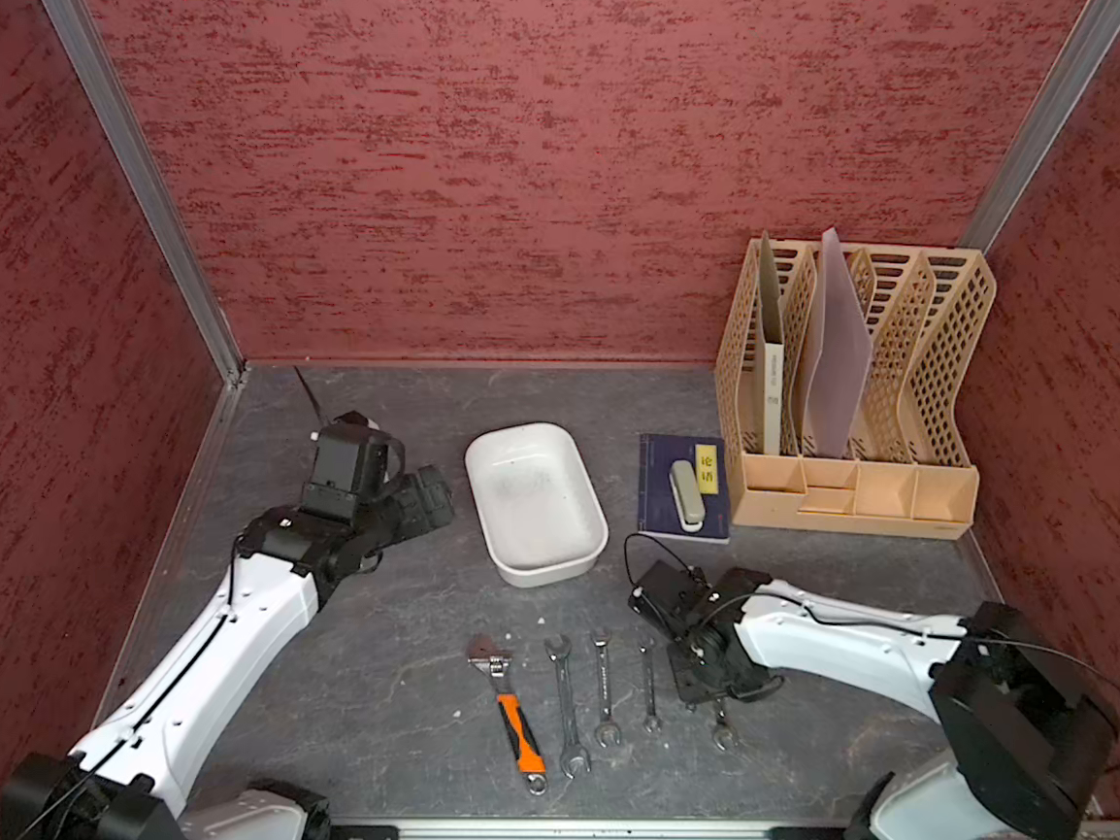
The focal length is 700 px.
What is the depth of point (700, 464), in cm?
109.2
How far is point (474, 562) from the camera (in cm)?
98.9
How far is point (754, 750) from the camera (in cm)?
83.7
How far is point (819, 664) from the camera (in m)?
0.569
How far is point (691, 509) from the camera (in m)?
0.998
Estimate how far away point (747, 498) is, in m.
0.971
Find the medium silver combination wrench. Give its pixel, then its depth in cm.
(608, 733), 84.2 cm
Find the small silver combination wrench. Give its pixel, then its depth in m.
(652, 718), 0.860 m
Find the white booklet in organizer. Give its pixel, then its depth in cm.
(775, 352), 85.8 cm
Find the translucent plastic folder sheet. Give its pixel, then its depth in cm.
(838, 378), 97.5 cm
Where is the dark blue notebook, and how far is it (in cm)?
(657, 513), 103.5 cm
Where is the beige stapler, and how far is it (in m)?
(682, 482), 1.035 m
